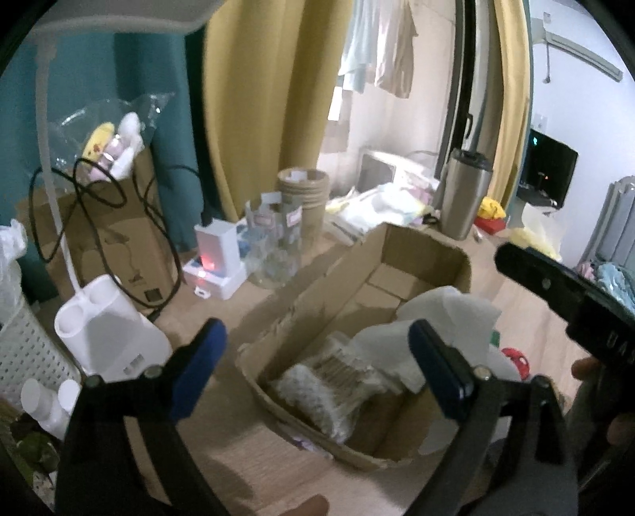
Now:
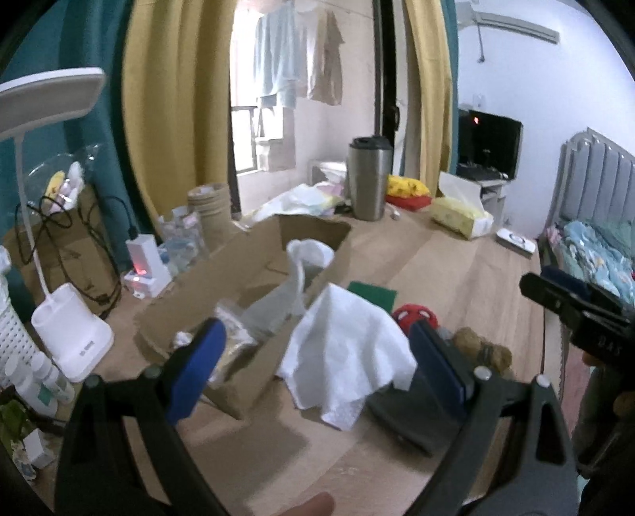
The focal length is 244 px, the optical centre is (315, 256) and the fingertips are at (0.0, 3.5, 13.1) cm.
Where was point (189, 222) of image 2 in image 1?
[293, 219]
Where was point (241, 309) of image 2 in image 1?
[347, 338]
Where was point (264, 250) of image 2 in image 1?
[369, 262]
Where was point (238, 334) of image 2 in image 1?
[370, 377]
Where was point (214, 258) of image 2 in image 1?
[330, 275]
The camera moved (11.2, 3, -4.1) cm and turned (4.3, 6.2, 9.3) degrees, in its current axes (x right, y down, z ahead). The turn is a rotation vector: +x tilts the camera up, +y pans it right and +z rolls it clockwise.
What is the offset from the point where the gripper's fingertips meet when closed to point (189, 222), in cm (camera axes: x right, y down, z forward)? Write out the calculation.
In image 1: (293, 219)
Lens distortion: too large to triangulate
Depth by eye ≈ 28.6 cm
Right of the camera ≈ -16.5 cm
Down from the camera ≈ -4.3 cm
Offset = (right, down, depth) − fingertips = (-16.5, -4.3, 28.6) − (0.0, 3.5, 13.1) = (-16.5, -7.8, 15.5) cm
Would the fingertips close on that exact spot? no
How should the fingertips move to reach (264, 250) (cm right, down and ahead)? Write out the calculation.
In image 1: (369, 262)
Lens distortion: small
Corrected for the turn = (369, 262) rotated by (-4.3, -6.2, -9.3) degrees = (344, 273)
Shift in x = 344 − 264 = 80 px
Pixels from centre = 344 − 315 = 29 px
Depth = (focal length × move right − pixels from centre × move ahead) ÷ shift = (244 × 11.2 − 29 × (-4.1)) ÷ 80 = (2732.8 − (-118.9)) ÷ 80 = 2851.7 ÷ 80 = 35.6 cm
Right of the camera ≈ -7.6 cm
Down from the camera ≈ -0.8 cm
Offset = (right, down, depth) − fingertips = (-7.6, -0.8, 35.6) − (0.0, 3.5, 13.1) = (-7.6, -4.3, 22.5) cm
Would the fingertips close on that exact spot? no
